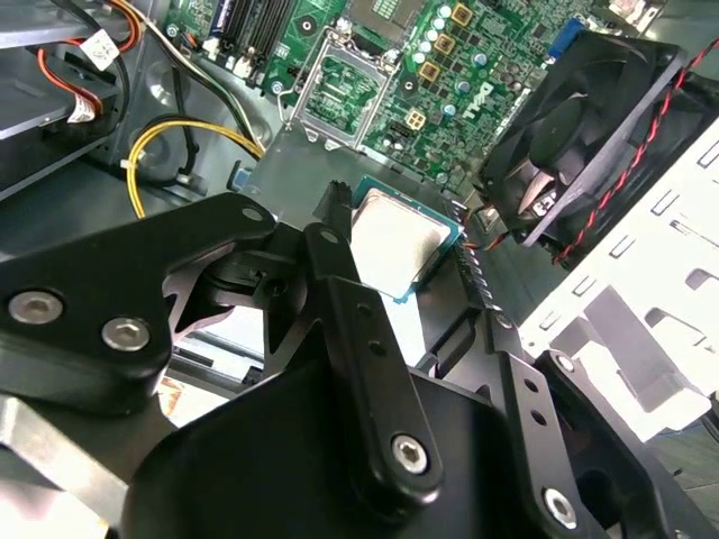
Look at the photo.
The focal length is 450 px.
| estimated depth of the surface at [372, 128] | 310 millimetres |
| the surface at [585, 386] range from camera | 109 millimetres |
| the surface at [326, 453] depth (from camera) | 65 millimetres |
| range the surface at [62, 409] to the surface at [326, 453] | 37 millimetres |
